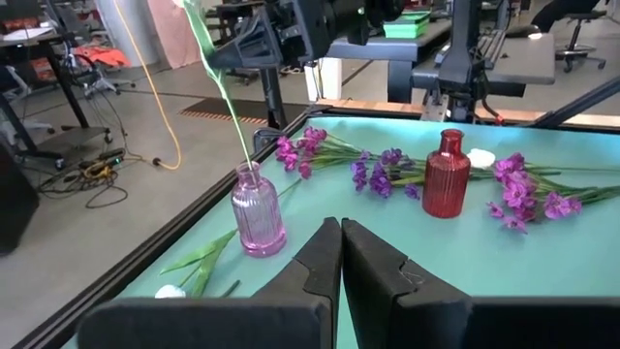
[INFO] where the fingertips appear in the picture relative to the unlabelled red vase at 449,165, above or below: below
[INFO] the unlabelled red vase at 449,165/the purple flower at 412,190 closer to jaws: the unlabelled red vase
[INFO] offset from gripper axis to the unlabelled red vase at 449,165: 6.8 inches to the right; 2.9 inches down
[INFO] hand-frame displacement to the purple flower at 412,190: 5.9 inches to the right; 5.4 inches down; 14.8 inches forward
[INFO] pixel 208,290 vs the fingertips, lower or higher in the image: lower
